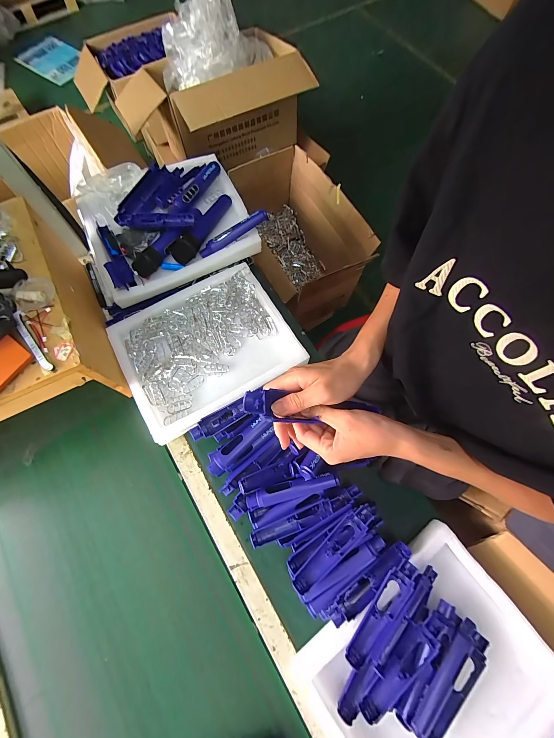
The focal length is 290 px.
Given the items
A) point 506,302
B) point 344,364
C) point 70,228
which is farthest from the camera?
point 70,228

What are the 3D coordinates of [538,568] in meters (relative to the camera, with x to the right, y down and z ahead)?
(0.451, 0.349, 0.530)

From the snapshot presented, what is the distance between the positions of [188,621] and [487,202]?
0.72 m

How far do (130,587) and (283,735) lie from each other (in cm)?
34.2

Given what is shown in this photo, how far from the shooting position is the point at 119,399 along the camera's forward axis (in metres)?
0.62

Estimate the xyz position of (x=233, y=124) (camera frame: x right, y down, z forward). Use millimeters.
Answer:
(-188, -1017, 1232)

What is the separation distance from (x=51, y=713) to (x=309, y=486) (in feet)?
1.86

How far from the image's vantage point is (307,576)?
49.4 cm

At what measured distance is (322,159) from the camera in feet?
4.69

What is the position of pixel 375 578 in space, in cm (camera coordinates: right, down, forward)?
(16.8, 36.6, 51.4)

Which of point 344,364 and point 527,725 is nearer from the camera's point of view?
point 344,364

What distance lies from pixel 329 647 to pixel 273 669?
10.8 cm

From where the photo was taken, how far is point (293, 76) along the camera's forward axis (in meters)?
1.11

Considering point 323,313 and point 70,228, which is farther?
point 323,313

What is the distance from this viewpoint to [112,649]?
1.612 ft

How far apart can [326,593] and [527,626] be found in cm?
33.7

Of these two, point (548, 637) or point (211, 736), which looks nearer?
point (211, 736)

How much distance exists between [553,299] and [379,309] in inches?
7.28

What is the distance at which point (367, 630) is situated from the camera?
18.72 inches

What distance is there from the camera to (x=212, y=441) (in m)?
0.60

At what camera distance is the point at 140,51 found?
6.060ft

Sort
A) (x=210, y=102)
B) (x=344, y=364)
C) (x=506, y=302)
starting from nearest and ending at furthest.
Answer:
(x=506, y=302) → (x=344, y=364) → (x=210, y=102)

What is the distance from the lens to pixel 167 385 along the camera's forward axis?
606 millimetres
